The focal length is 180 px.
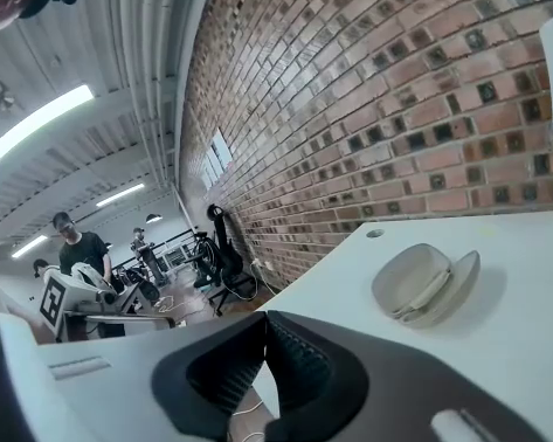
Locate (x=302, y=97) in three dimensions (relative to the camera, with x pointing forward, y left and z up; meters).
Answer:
(0.608, -0.104, 0.477)

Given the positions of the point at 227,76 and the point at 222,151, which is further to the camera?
the point at 222,151

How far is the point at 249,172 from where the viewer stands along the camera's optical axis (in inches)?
46.01

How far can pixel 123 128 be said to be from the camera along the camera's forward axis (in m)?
2.107

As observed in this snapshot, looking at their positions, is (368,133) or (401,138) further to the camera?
(368,133)

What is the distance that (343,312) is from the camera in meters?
0.288

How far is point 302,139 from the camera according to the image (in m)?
0.709

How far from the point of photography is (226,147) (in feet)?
4.227

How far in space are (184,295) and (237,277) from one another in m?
1.203

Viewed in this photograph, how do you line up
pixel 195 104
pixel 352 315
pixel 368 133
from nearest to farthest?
1. pixel 352 315
2. pixel 368 133
3. pixel 195 104

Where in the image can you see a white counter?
(545, 338)

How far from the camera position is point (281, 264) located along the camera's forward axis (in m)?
1.389

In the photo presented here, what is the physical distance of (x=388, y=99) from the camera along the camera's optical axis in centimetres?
39.6

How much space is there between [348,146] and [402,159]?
0.605 ft

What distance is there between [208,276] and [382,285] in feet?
5.735

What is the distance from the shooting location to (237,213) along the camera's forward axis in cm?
168.2

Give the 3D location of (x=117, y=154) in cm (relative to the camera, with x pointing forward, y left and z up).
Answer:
(257.4, 304.2, 130.9)

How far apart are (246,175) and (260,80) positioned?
0.639 meters
